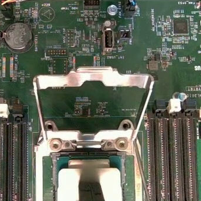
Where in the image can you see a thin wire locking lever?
(140, 171)

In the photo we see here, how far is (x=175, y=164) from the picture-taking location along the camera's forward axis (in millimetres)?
171

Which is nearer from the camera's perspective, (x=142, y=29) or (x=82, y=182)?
(x=82, y=182)

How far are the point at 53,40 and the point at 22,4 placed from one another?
0.036 m

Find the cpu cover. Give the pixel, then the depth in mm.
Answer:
(90,75), 111 mm

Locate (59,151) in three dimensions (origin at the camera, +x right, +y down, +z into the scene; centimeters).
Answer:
(-2.9, 3.5, 16.0)

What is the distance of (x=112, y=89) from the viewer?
17.2 centimetres

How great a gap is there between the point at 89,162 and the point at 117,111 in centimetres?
4.1

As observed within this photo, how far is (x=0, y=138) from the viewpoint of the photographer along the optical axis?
0.520 ft

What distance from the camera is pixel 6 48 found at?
166 millimetres

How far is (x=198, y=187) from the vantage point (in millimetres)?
170

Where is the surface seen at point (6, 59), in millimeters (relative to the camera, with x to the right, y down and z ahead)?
(-70, -31, 165)

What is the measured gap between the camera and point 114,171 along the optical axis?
0.526ft

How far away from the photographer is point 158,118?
0.560 ft

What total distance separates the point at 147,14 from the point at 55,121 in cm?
10.7

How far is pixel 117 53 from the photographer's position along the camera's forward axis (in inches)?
6.87

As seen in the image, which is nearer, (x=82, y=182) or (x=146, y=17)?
(x=82, y=182)

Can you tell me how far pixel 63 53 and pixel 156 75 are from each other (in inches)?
2.82
